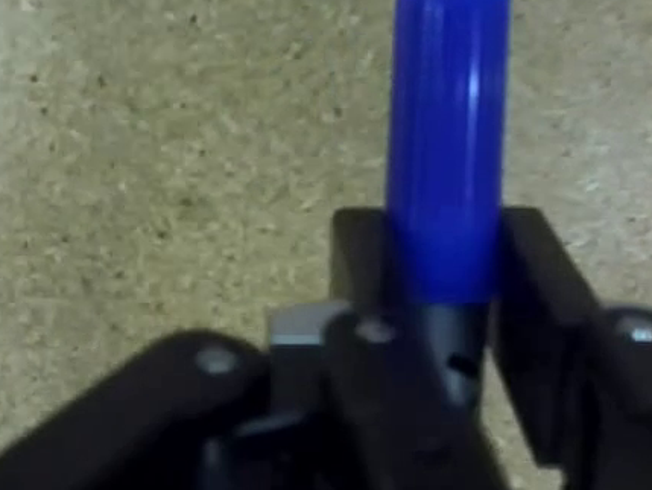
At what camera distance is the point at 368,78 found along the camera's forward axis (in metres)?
0.253

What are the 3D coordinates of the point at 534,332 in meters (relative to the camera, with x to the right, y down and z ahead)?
(0.027, 0.011, 0.152)

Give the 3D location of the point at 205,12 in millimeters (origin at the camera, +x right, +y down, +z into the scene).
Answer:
(-27, -52, 244)

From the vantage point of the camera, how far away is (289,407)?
12.3 centimetres

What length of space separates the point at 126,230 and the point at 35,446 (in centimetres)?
14.4

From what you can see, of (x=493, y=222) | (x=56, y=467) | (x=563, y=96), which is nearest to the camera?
(x=56, y=467)

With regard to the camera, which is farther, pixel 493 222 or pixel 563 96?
pixel 563 96

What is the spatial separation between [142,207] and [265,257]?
30 mm

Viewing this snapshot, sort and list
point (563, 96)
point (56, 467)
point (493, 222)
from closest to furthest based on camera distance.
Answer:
point (56, 467) → point (493, 222) → point (563, 96)

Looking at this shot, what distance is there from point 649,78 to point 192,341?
7.01 inches

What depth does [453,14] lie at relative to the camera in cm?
16.0

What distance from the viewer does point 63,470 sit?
0.334 feet

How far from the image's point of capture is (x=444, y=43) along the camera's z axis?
6.30 inches

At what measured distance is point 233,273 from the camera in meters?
0.253

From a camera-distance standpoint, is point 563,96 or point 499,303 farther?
point 563,96

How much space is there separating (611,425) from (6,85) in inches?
6.29

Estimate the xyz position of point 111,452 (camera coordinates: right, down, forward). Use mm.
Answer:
(-20, 19, 104)

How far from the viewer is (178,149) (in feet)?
0.809

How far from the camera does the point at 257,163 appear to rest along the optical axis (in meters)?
0.251

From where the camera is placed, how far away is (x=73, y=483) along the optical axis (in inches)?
3.93

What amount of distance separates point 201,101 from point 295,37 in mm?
26
